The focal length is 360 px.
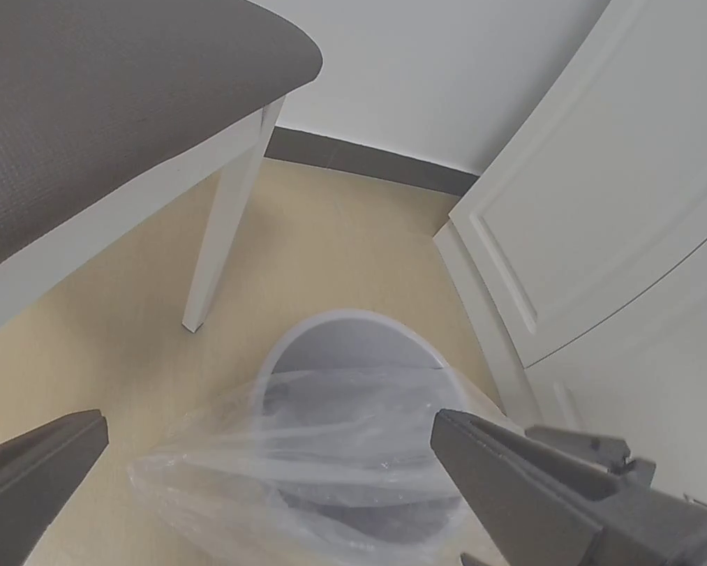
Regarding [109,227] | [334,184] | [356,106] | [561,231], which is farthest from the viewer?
[334,184]

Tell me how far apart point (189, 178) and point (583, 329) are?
65.5 centimetres

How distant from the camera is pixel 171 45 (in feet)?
0.44

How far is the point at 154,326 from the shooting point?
479 mm

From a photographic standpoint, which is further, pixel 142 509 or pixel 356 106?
pixel 356 106

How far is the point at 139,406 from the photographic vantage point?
411 mm

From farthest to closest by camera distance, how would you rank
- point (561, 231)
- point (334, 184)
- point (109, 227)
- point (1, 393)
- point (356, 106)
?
point (334, 184)
point (356, 106)
point (561, 231)
point (1, 393)
point (109, 227)

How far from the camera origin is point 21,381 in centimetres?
33.5

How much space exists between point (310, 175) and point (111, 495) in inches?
30.48

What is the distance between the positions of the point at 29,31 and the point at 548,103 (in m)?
0.80

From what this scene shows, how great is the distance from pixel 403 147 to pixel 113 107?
915 millimetres

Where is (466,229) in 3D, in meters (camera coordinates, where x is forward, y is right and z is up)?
(0.840, 0.265, 0.120)

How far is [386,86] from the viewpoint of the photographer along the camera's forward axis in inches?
29.88

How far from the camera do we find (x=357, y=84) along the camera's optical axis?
0.73m

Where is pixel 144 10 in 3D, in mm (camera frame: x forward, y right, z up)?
(145, -112, 155)

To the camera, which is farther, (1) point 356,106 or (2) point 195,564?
(1) point 356,106

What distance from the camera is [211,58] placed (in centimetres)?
14.4

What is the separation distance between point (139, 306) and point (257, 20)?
44.1cm

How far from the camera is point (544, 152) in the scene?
25.91 inches

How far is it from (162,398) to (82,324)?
0.523 ft

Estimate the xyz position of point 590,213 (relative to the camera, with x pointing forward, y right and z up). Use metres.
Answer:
(0.585, 0.419, 0.107)

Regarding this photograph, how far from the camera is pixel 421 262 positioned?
878mm

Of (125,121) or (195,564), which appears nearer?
(125,121)
